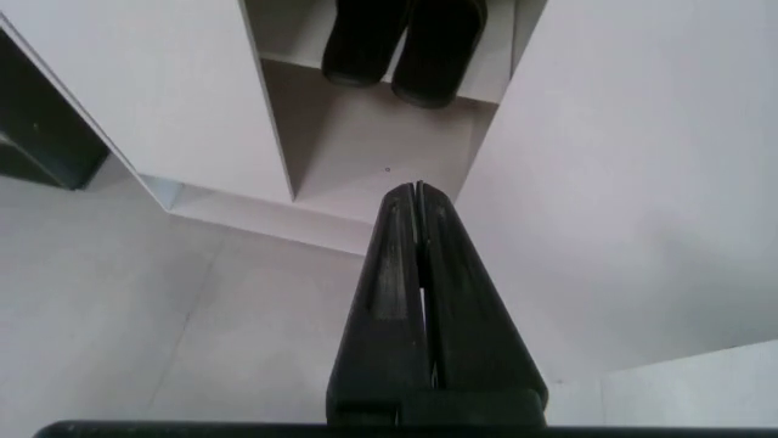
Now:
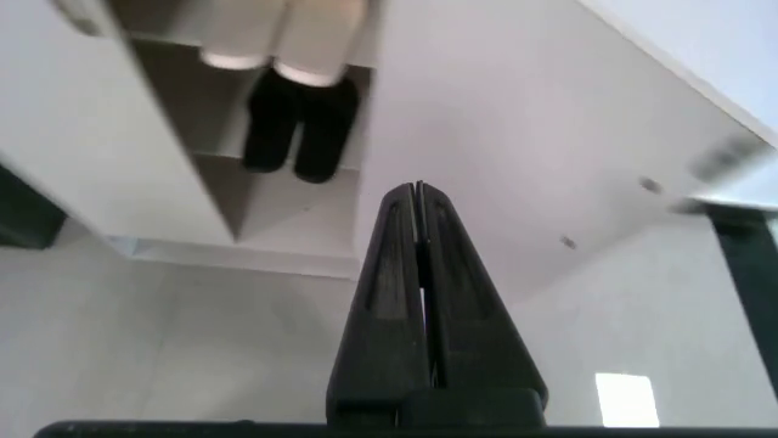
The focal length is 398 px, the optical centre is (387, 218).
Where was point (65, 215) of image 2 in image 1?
[107, 151]
